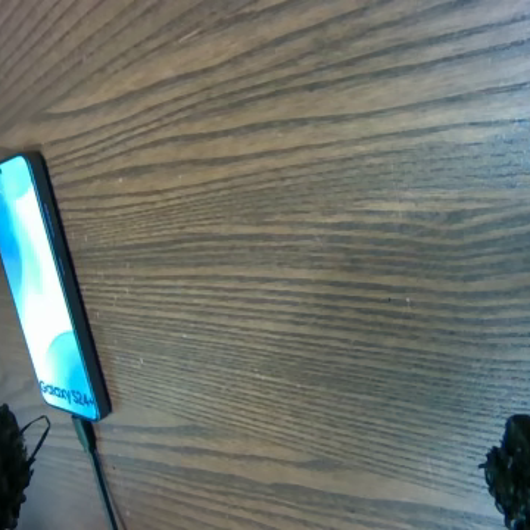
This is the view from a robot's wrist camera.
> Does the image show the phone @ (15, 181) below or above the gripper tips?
above
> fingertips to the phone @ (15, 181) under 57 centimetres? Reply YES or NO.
YES
